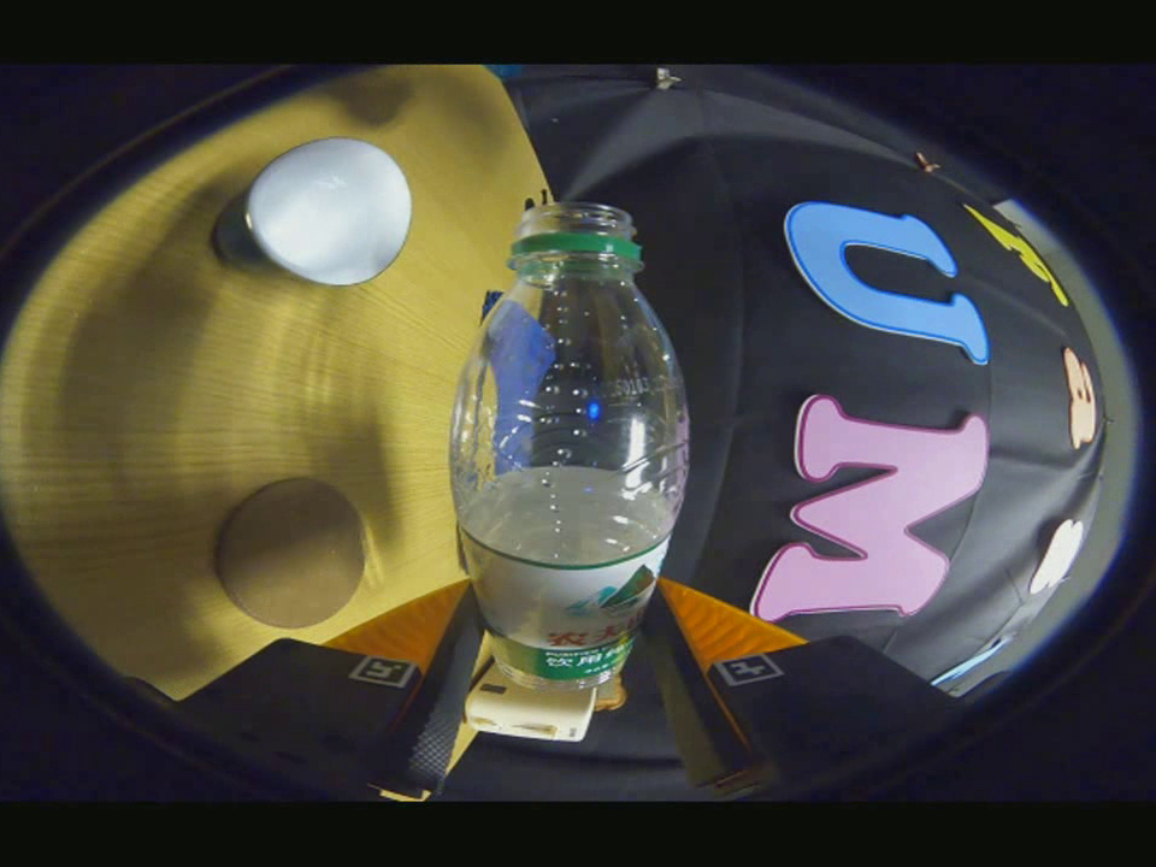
Side to side, the width of the bottle is about 6 cm.
